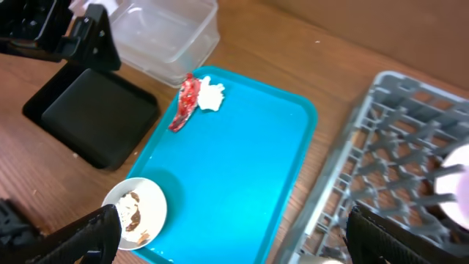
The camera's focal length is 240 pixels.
Estimate how far the bowl at pixel (150,193) sits to the left or right of the gripper tips.
A. left: 15.9 centimeters
B. right: 15.9 centimeters
=> A
What's the distance from my viewpoint to the small white tissue at pixel (210,97)?
A. 102.1 centimeters
B. 51.5 centimeters
=> B
Could you work out how far sideways the hand needs to shift to line up with the small white tissue at pixel (210,97)?
A. left: 5.0 centimeters
B. right: 5.0 centimeters
=> A
What is the remaining forward travel for the fingers to reach the bowl at pixel (150,193)?
A. 11.7 centimeters
B. 46.1 centimeters
C. 18.5 centimeters
D. 29.2 centimeters
=> D
